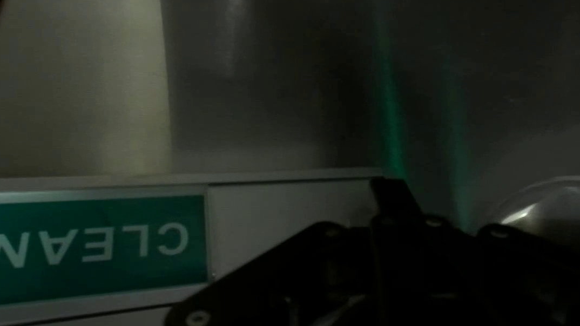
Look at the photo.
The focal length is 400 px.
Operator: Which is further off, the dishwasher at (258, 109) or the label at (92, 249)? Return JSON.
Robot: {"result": "dishwasher"}
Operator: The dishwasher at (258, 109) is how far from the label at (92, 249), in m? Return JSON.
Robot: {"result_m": 0.093}
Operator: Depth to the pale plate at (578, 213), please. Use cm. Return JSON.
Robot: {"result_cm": 19.6}
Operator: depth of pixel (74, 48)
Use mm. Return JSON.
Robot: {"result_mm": 190}
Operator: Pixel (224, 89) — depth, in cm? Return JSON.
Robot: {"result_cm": 19.6}
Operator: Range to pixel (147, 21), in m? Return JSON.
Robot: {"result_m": 0.210}
